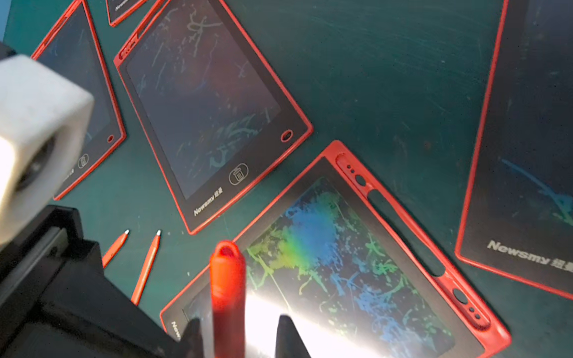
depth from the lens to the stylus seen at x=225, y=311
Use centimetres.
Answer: 9.6 centimetres
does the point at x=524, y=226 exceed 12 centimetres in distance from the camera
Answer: yes
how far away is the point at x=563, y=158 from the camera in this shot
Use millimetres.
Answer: 212 millimetres
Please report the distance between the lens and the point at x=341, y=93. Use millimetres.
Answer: 261 millimetres
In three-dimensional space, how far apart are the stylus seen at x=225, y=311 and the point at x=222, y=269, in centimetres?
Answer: 1.4 centimetres
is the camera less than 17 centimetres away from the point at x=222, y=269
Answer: yes
